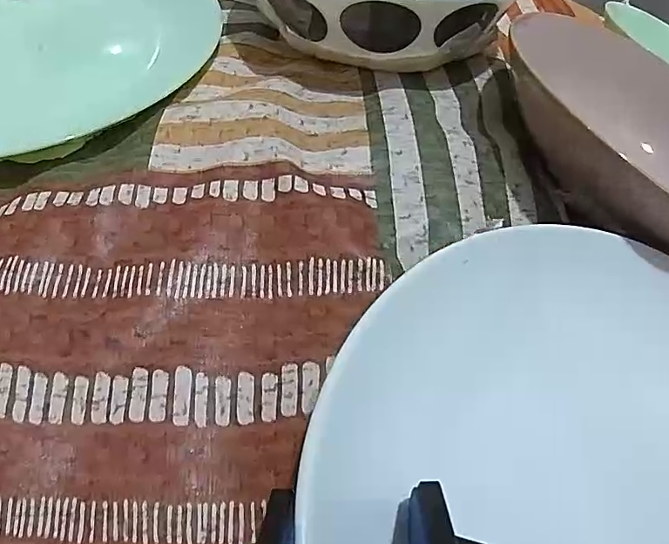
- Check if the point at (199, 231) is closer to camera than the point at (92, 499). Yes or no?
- no
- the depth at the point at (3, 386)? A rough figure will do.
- roughly 0.14 m
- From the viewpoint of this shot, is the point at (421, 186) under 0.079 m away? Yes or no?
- no
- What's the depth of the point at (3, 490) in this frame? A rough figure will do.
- roughly 0.12 m
